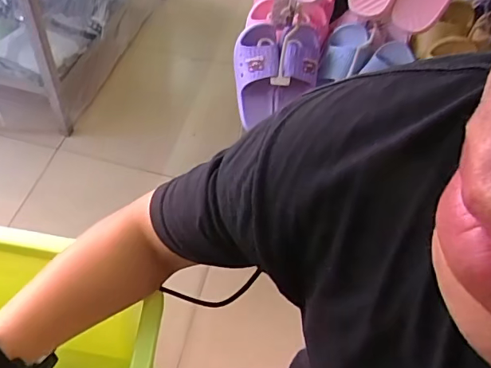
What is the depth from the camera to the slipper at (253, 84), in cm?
100.0
